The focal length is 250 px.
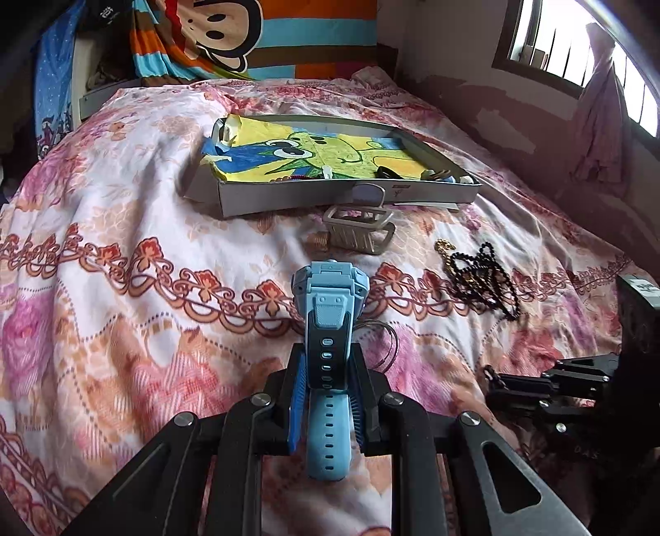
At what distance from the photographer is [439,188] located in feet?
0.879

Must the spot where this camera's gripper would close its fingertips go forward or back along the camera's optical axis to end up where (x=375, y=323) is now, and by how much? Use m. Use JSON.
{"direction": "forward", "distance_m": 0.031}

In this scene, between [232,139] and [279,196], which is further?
[232,139]

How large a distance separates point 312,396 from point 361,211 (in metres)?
0.164

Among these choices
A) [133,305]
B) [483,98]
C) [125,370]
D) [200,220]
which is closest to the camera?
[125,370]

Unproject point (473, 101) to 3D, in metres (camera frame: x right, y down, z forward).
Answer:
(0.741, -0.934, 0.856)

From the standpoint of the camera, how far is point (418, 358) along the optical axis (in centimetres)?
15.9

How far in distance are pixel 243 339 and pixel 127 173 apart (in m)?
0.255

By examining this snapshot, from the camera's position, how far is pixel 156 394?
8.8 centimetres

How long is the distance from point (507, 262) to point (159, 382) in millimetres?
343

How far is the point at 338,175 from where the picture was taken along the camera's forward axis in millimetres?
289

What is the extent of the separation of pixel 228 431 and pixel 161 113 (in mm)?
464

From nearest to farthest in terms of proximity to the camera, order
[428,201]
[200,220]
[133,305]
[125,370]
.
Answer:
1. [125,370]
2. [133,305]
3. [200,220]
4. [428,201]

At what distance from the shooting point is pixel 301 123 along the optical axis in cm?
37.7

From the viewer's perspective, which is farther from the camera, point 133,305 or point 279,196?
point 279,196

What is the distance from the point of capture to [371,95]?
1053 millimetres

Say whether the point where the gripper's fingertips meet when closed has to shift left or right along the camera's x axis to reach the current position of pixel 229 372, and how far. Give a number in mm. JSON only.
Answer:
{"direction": "left", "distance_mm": 55}

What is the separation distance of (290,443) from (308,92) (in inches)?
49.09

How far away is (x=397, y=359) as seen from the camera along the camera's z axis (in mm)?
144

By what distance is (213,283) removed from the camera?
0.172 metres

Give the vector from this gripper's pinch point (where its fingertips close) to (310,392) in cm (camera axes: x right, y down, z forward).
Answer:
(-0.7, 1.7, -1.4)

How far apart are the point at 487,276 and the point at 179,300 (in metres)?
0.273

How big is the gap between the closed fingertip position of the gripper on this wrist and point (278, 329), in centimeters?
4.7

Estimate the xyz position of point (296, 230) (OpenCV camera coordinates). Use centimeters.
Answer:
(-2.8, -5.4, 23.5)

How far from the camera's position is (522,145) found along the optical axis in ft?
2.272

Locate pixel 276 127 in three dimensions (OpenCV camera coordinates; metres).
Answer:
(-0.084, -0.269, 0.361)

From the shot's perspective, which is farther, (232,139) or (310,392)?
(232,139)
